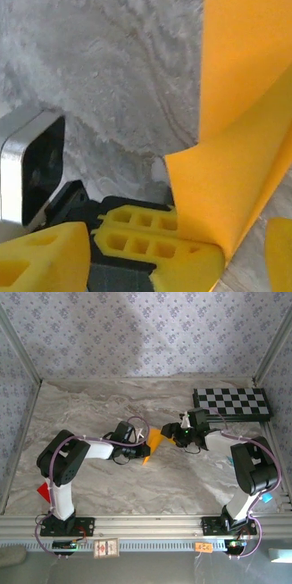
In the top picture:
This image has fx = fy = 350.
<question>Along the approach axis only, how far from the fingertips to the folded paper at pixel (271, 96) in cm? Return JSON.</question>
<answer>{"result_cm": 5.7}</answer>
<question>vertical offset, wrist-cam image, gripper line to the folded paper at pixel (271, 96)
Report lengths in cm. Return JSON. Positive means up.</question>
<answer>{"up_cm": 1.6}</answer>
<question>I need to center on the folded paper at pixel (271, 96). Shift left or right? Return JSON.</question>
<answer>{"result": "right"}</answer>
